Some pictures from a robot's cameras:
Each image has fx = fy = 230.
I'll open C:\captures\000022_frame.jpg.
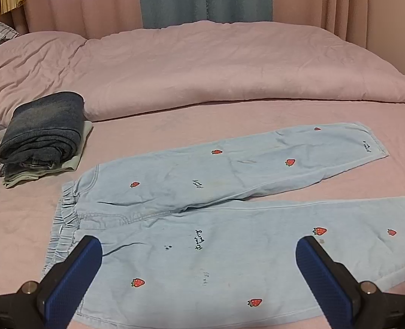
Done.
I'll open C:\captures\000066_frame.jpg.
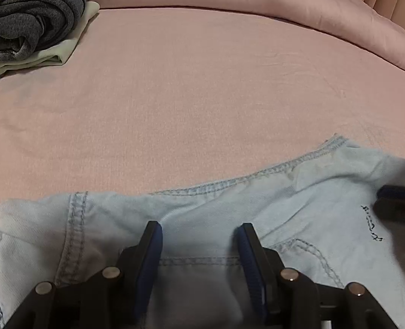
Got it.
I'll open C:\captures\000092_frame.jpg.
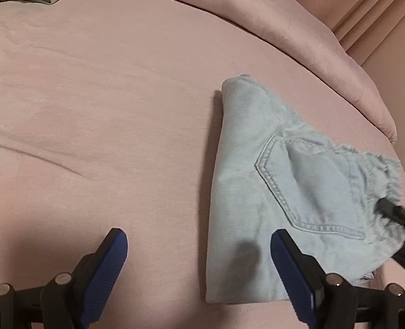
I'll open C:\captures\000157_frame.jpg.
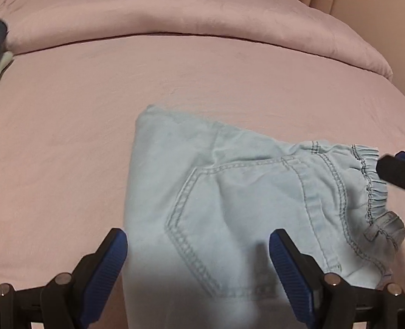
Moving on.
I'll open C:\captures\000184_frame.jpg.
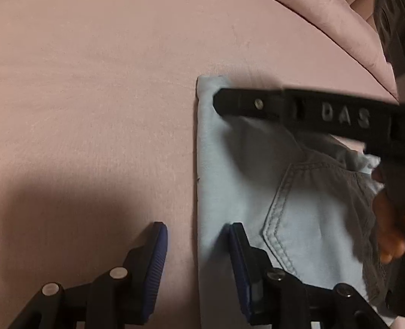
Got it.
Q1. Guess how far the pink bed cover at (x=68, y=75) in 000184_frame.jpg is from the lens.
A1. 122 mm

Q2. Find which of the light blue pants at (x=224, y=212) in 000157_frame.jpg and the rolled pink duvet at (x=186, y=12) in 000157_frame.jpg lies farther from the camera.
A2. the rolled pink duvet

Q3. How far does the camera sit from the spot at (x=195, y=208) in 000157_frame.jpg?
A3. 155 mm

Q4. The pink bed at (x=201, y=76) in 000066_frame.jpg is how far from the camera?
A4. 207 mm

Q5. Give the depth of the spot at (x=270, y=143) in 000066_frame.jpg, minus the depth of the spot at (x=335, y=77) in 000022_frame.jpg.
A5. -409 mm

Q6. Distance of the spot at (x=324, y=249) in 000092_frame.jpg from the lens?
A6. 152 mm

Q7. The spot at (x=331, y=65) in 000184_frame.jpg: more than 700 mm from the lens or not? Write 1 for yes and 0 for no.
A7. 0

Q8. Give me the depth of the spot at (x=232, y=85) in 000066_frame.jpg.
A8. 204 mm

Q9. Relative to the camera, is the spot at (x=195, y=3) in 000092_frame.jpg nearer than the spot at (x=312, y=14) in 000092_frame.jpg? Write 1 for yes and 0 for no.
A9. 1

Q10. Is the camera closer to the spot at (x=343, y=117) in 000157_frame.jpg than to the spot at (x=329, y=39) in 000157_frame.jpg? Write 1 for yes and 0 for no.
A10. 1

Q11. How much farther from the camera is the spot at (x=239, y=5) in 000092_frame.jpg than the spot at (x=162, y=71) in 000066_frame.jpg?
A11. 228 mm

